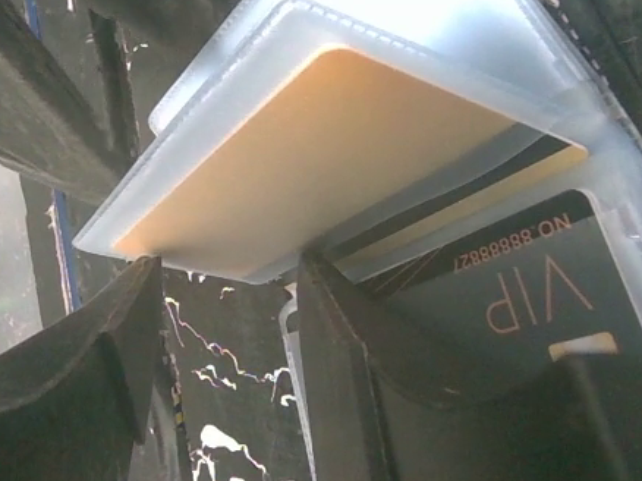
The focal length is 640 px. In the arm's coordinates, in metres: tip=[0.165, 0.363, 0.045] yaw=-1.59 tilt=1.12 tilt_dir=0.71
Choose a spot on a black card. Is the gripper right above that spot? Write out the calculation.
Black card: pixel (518, 291)
Going straight down, the gripper lands at: (229, 268)
Offset right in the picture ≈ 0.063 m
Offset up in the picture ≈ 0.007 m (measured in the arm's xy plane; from this camera angle, the point appears below the landing spot)
Picture right, in the arm's axes = (cos(yaw), sin(yaw)) = (cos(-1.59), sin(-1.59)) = (-0.019, -1.000)
Picture up, in the arm's axes = (-sin(yaw), cos(yaw)) = (1.000, -0.019)
Move = offset right · picture right + offset up · picture up = 0.063 · (-0.019, -1.000) + 0.007 · (1.000, -0.019) = (0.006, -0.063) m
New position = tip + move = (0.165, 0.363) + (0.006, -0.063) = (0.171, 0.300) m
Length of the move = √(0.006² + (-0.063)²) = 0.063 m
Lined up (within 0.02 m)? 0.063 ≥ 0.02, so no
